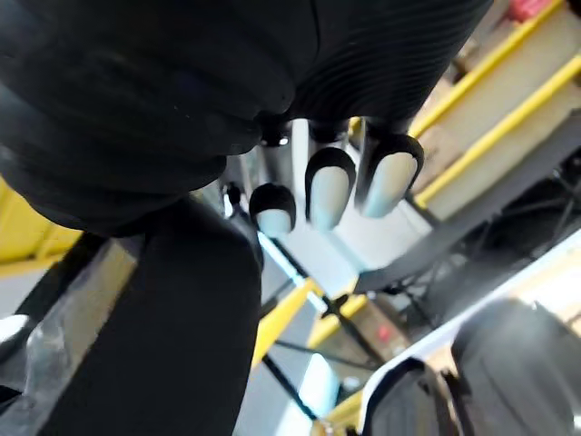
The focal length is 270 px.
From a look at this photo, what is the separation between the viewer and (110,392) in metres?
0.08

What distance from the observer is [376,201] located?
0.12m

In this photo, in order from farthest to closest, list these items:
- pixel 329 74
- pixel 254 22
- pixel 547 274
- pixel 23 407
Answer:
pixel 547 274, pixel 23 407, pixel 329 74, pixel 254 22

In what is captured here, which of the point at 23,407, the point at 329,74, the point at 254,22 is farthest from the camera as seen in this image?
the point at 23,407

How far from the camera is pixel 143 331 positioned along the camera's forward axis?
95 mm

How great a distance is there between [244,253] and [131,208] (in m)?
0.06

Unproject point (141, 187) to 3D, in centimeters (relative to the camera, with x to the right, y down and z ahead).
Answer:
(-3.5, -1.0, 6.7)

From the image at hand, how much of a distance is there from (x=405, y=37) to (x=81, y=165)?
0.248ft

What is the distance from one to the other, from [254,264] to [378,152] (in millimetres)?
69

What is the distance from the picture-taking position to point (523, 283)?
0.48m

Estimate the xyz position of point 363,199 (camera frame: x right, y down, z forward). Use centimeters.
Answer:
(3.4, -1.3, 11.9)

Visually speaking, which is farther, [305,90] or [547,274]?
[547,274]

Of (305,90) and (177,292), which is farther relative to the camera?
(177,292)

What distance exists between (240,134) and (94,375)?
3.26 inches

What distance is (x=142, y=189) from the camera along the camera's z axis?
68mm

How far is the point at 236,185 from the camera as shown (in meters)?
0.13

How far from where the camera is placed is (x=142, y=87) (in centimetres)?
4.9

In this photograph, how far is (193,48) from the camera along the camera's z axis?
0.05m

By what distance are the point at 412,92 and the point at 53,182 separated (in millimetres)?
95

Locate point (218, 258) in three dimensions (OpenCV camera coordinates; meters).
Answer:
(-0.027, 0.012, 0.115)

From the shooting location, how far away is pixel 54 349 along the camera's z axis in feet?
0.36

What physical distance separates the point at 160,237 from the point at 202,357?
0.158 ft

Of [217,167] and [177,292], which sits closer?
[217,167]
